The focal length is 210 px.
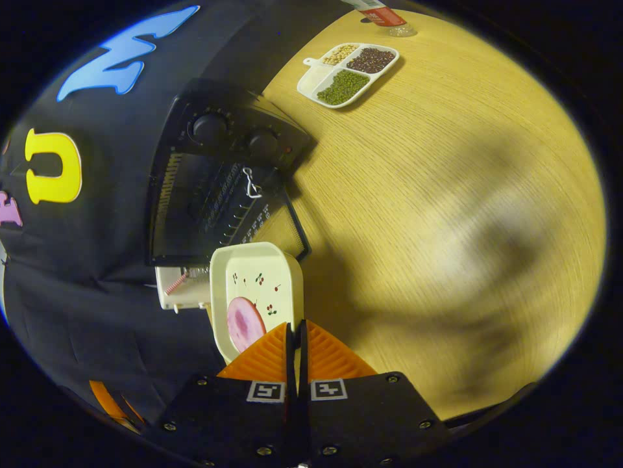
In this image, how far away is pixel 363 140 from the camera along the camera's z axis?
0.691ft

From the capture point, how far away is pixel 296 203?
0.291 meters

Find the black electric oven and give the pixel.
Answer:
(213,169)

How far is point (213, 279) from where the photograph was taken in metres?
0.213

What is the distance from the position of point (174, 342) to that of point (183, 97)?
120.6 cm

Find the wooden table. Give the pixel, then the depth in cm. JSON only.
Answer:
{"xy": [427, 195], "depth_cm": 16.4}

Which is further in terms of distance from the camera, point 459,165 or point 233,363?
point 459,165

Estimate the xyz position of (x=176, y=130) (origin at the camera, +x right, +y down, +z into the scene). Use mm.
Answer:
(-135, -122, 154)

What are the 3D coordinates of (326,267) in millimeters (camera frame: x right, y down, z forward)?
(19, 46, 247)

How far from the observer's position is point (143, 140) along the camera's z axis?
0.384 metres

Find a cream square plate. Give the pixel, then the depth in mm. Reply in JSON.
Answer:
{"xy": [256, 286], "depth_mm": 180}

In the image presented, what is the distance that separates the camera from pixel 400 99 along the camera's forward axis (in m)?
0.170

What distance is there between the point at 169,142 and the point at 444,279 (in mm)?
306

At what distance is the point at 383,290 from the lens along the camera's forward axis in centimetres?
19.2

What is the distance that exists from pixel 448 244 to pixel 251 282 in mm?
182

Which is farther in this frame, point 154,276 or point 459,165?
point 154,276

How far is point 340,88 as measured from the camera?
0.702 ft

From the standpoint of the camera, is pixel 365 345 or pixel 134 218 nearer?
pixel 365 345

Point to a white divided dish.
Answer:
(346, 75)

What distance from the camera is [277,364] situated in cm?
8.4

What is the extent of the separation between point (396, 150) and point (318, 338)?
200 millimetres
